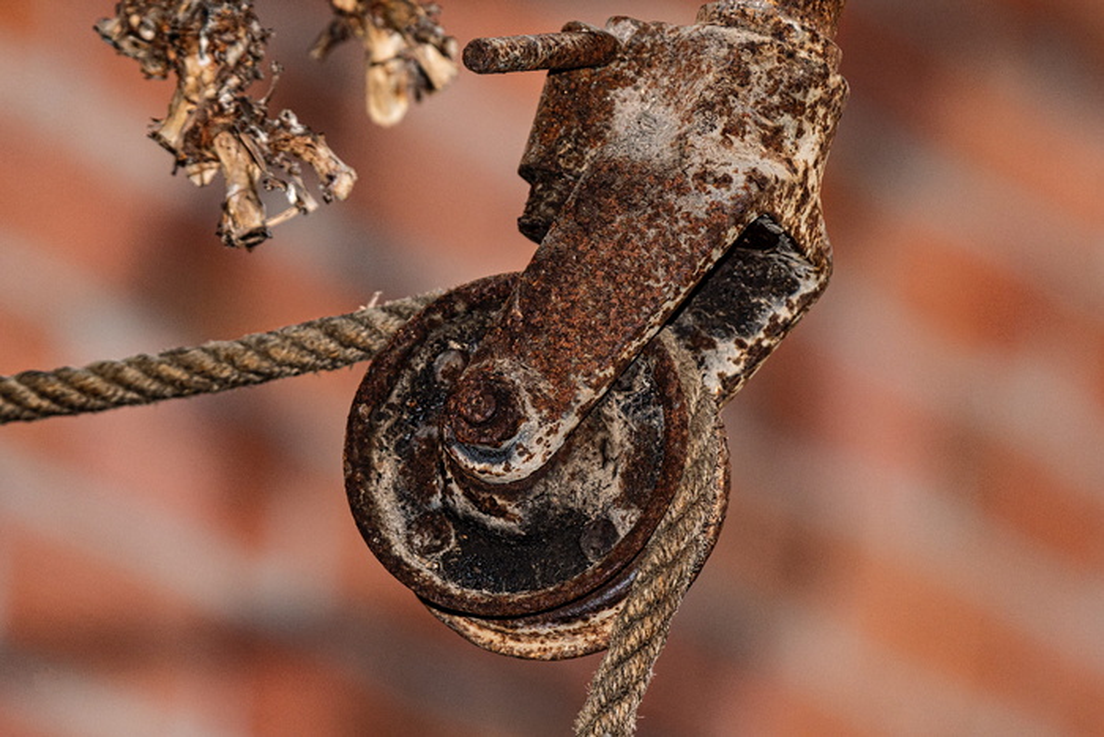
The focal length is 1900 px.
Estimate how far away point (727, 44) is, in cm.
35.8
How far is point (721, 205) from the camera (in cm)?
34.5
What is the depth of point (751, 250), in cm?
37.9
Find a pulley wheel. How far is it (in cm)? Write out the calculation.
Location: (529, 524)
Opposite edges: (355, 401), (633, 559)
Apparent span = sqrt((633 - 355)**2 + (559 - 401)**2) = 320 px
True span ~ 6.1 cm
Distance = focal length * true span / apparent span = 1900 * 6.1 / 320 = 36.2 cm
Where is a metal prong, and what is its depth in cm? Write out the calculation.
Location: (541, 51)
Opposite edges: (464, 57), (619, 46)
Apparent span = sqrt((619 - 464)**2 + (57 - 46)**2) = 155 px
True span ~ 2.8 cm
Distance = focal length * true span / apparent span = 1900 * 2.8 / 155 = 34.3 cm
